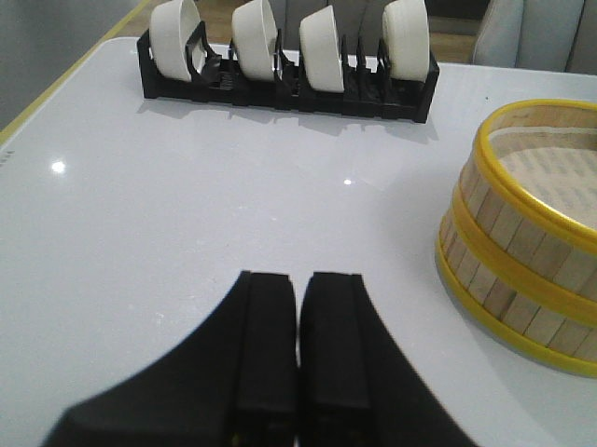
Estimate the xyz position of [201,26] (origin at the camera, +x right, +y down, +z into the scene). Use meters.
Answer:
(-0.146, -0.262, 0.682)

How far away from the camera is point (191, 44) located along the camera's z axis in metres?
0.64

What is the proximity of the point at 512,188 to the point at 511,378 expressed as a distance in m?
0.15

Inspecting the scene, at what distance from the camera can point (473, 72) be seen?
0.80 m

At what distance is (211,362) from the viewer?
7.8cm

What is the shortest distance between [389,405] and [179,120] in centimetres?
57.8

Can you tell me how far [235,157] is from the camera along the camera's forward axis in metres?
0.55

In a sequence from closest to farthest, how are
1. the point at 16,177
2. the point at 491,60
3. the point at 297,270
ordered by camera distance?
the point at 297,270, the point at 16,177, the point at 491,60

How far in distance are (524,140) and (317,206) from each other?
0.21 metres

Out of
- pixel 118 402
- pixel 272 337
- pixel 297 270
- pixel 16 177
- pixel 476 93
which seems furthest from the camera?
pixel 476 93

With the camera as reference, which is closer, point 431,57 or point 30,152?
point 30,152

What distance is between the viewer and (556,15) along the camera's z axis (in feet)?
3.08

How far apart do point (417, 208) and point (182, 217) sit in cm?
25.1

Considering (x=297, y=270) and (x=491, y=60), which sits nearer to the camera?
(x=297, y=270)

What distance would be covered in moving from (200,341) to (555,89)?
849mm

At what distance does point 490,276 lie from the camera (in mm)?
362

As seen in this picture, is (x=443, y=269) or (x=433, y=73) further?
(x=433, y=73)

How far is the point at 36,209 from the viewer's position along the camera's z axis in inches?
17.86

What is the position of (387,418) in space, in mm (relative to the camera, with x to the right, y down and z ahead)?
(13, 33, 70)

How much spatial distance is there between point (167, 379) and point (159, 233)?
385 mm

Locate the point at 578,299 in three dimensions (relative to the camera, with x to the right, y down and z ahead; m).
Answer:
(0.191, 0.066, 0.316)

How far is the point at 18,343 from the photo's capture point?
0.34 metres

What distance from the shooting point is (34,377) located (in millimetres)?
323
